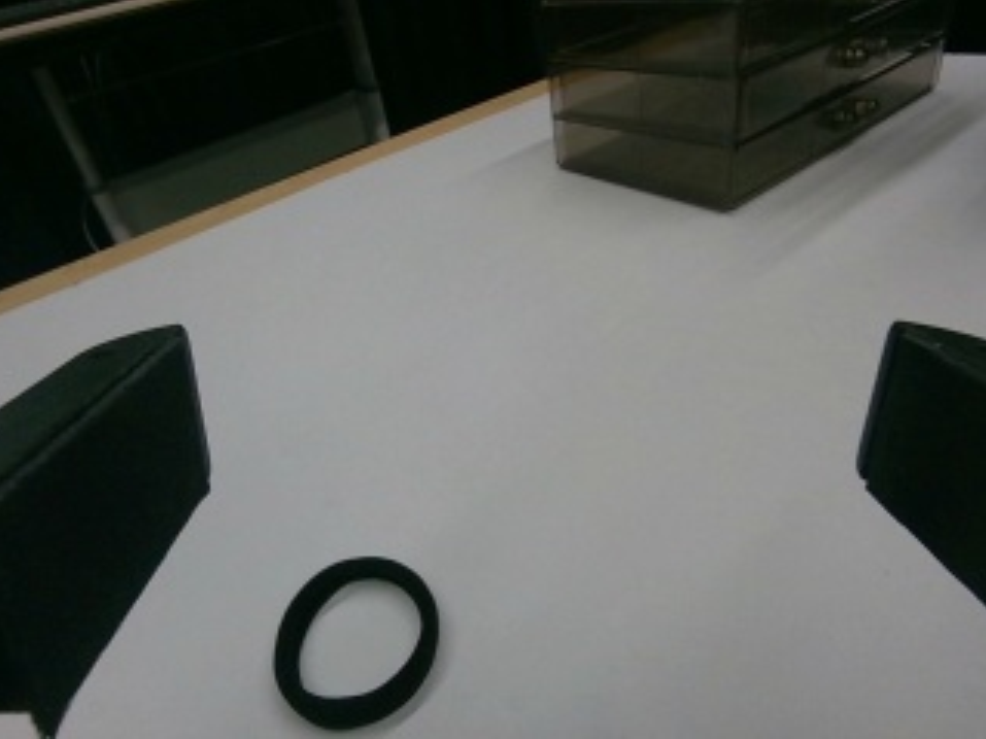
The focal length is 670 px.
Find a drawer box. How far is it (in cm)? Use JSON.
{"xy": [740, 91], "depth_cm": 32.3}
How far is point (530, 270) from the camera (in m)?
0.346
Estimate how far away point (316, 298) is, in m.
0.357
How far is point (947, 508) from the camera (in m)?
0.080
